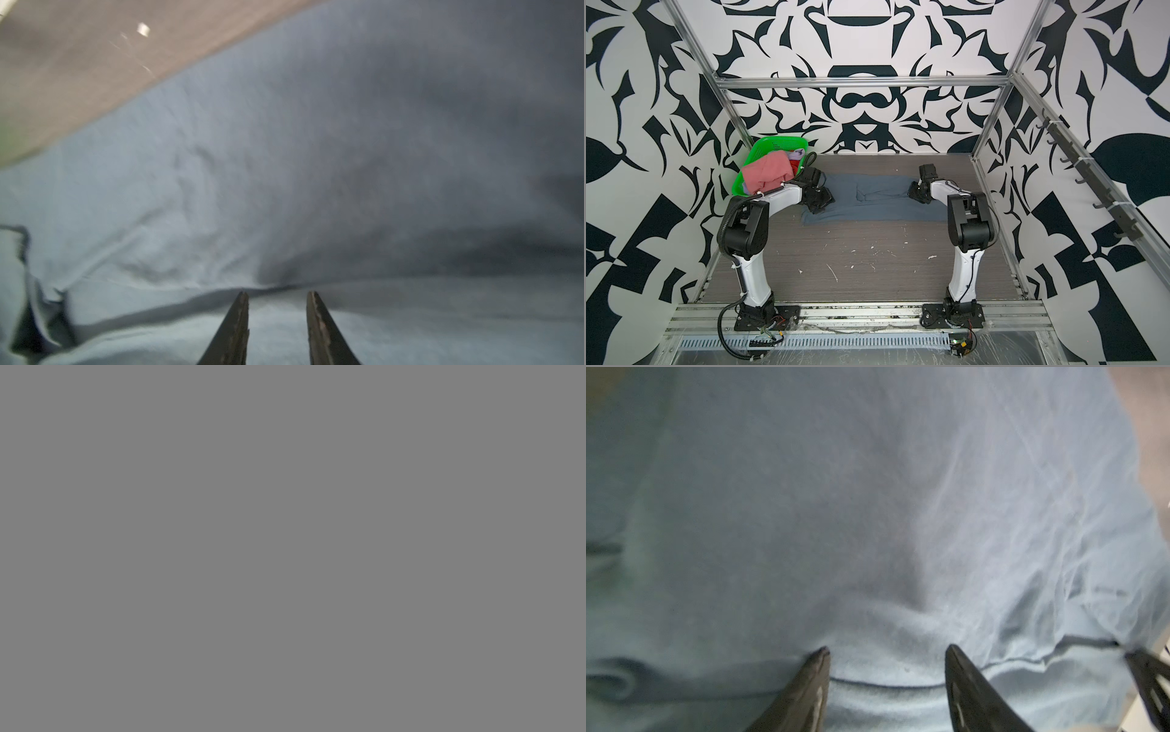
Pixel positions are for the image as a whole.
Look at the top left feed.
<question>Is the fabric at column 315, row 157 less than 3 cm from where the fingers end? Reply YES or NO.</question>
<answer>NO</answer>
